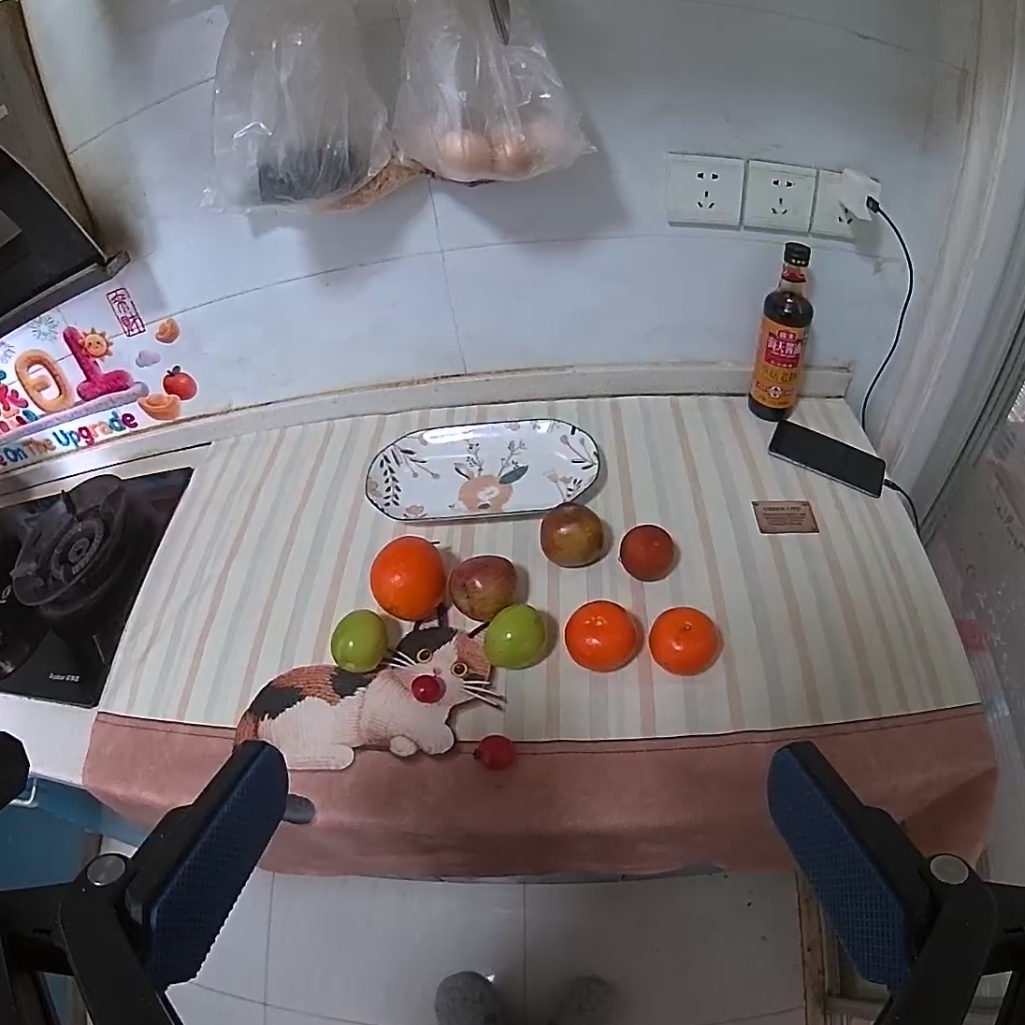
### The oval flowered plate @ (x=445, y=473) or the wall socket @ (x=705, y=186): which is wider in real life?
oval flowered plate

### Work out the camera-relative left/right, up/down and forward/back move that takes the large orange @ (x=409, y=579) to the spot where the oval flowered plate @ (x=445, y=473) is. Report lengths in metres. Count right and down and forward as positive.
+0.013, -0.129, +0.152

### The phone stays put; if you carried the oval flowered plate @ (x=445, y=473) there, would you move it right or left across the image?
right

